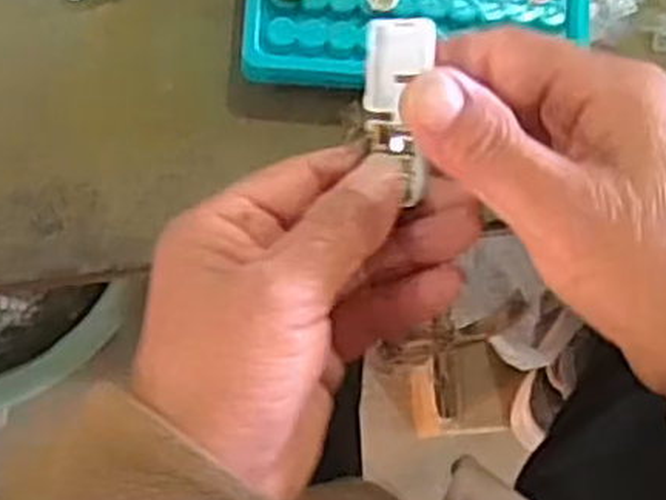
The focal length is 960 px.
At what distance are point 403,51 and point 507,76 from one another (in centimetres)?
3.2

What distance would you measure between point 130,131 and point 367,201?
0.13 meters

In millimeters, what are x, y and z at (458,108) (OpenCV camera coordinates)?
(33, -36, 255)

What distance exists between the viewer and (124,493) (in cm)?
24.0

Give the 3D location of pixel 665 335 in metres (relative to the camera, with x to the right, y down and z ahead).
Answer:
(0.088, 0.023, 0.254)

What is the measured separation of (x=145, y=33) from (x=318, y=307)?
0.552 feet

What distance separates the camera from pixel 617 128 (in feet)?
0.86

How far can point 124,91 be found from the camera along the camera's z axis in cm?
37.6

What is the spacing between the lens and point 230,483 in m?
0.25

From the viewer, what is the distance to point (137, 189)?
367 millimetres

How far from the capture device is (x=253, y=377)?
250mm

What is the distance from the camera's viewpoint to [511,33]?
285 mm

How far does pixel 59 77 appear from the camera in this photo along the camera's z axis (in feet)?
1.23

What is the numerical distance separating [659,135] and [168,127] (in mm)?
190

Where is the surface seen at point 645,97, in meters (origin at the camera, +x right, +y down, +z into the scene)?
(0.083, -0.040, 0.260)

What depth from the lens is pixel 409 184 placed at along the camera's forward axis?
28.8 cm

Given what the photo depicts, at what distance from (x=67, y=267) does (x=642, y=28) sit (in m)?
0.24

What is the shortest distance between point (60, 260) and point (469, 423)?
1.988 feet
